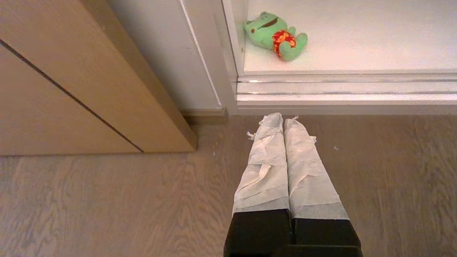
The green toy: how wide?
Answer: 3.9 in
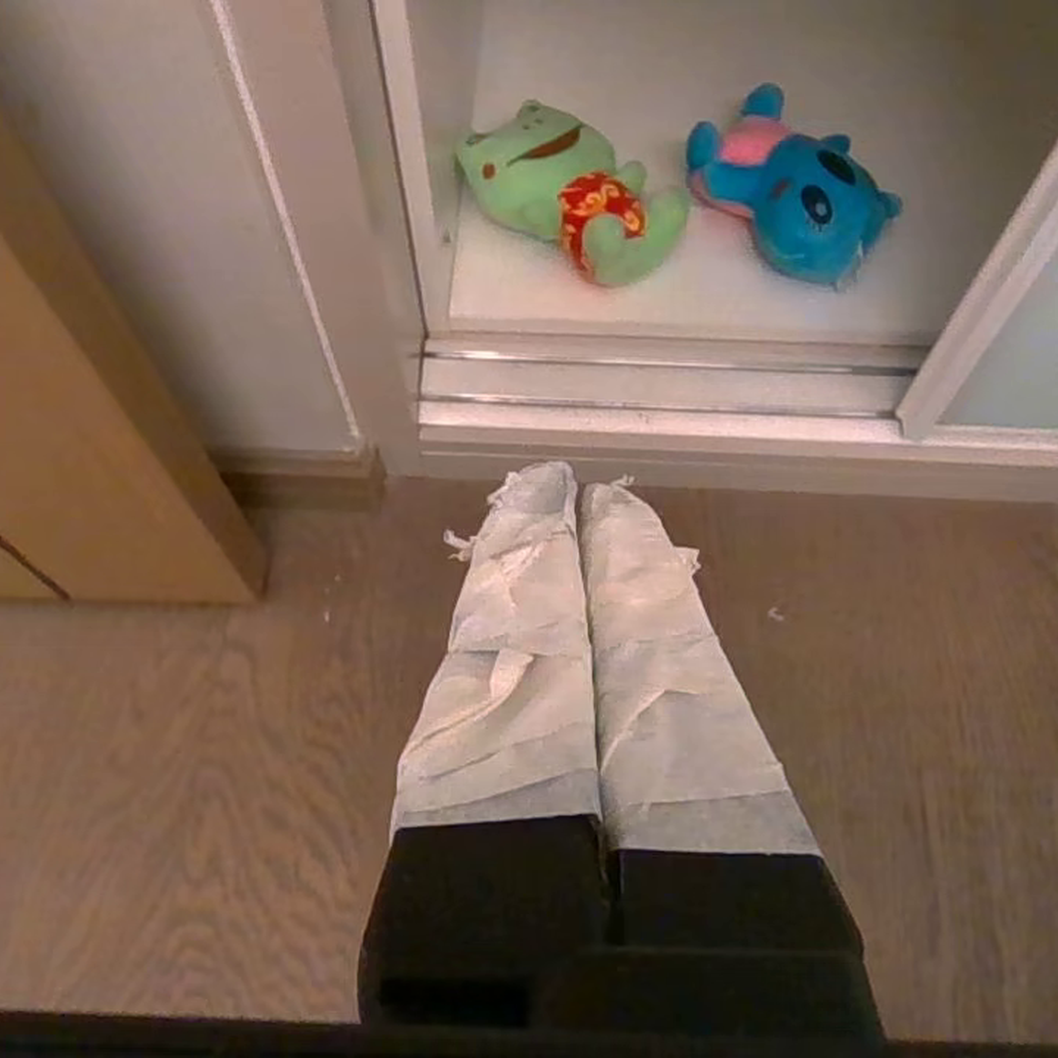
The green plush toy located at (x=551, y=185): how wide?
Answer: 3.9 in
